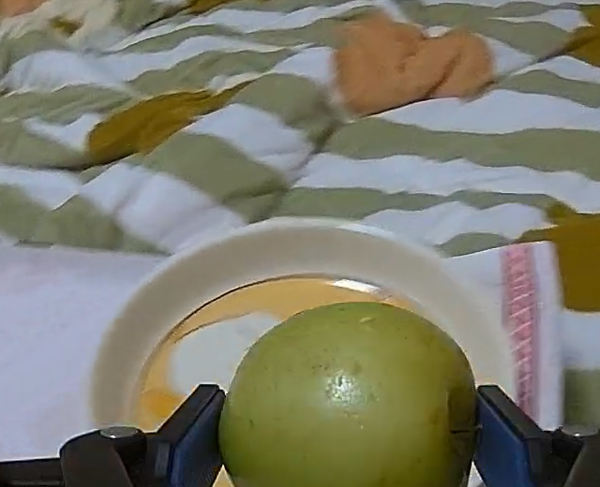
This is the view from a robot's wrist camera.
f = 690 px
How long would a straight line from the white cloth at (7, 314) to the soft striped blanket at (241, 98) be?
Estimated: 48.4 cm.
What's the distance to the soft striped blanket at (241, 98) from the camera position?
Approximately 81.7 cm.
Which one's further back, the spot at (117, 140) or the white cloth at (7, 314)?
I'd go with the spot at (117, 140).
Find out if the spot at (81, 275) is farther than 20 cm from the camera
Yes
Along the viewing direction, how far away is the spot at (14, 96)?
It's about 97.2 cm away.
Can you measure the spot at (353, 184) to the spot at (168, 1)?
About 57.3 cm apart.
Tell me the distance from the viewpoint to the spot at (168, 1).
It's about 112.6 cm away.
